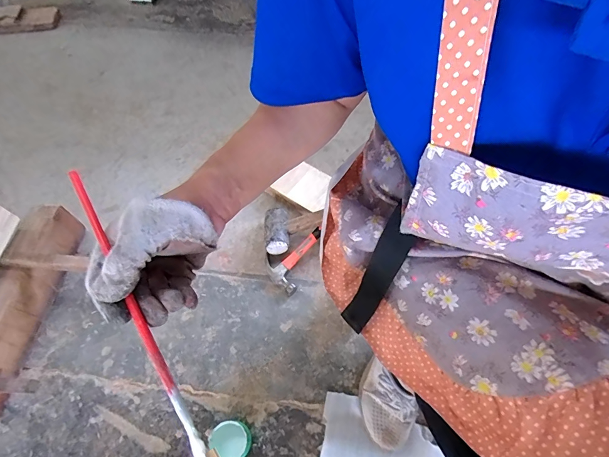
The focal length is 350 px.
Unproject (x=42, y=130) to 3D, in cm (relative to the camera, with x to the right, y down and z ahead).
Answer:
(-73.4, -27.4, 99.8)

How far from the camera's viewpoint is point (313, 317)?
73.0 centimetres

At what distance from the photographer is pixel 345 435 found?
24.10 inches

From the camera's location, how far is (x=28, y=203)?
89.0 cm

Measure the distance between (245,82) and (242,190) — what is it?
0.90m

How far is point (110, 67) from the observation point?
1200 millimetres

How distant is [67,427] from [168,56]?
111.9cm

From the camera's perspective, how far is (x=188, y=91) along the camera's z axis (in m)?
1.11

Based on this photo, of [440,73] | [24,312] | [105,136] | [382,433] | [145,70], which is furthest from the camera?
[145,70]

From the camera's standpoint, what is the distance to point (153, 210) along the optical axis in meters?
0.27

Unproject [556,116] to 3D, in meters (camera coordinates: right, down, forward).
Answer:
(0.144, -0.064, 0.203)

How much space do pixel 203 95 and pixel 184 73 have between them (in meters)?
0.14

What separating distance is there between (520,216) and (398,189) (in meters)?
0.17

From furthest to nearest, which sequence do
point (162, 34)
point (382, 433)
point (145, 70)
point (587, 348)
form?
1. point (162, 34)
2. point (145, 70)
3. point (382, 433)
4. point (587, 348)

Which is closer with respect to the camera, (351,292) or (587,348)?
(587,348)

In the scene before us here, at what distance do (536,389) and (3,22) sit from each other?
1.76m

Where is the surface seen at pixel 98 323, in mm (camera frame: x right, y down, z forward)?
(-429, 199, 729)

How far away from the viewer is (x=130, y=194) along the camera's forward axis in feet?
2.95

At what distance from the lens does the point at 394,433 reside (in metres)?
0.59

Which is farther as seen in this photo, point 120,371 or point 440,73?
point 120,371

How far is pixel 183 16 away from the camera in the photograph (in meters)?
1.38

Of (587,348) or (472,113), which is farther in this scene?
(587,348)

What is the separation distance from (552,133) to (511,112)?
1.04 inches
